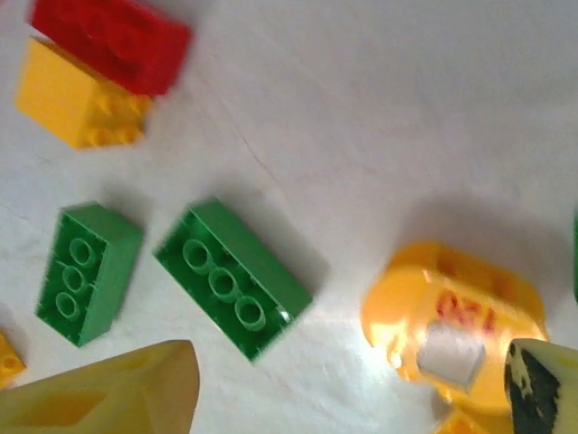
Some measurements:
If you measured the green brick @ <96, 243> with a tape, what would you get along its longest side? Answer in a sentence.
Answer: The maximum extent of the green brick @ <96, 243> is roughly 0.068m.
Based on this photo, what's the distance between the red lego @ <96, 21> and the yellow brick @ <64, 95>? Answer in a sentence.
Answer: The actual distance between the red lego @ <96, 21> and the yellow brick @ <64, 95> is close to 0.033m.
What's the straight distance from the green brick @ <96, 243> over to the orange lego @ <444, 312>? Answer in a sentence.
Answer: The orange lego @ <444, 312> lies at a distance from the green brick @ <96, 243> of about 0.160m.
Tell me the distance between the camera and the orange lego @ <444, 312>. Answer in a sentence.
Answer: The camera is separated from the orange lego @ <444, 312> by 0.141m.
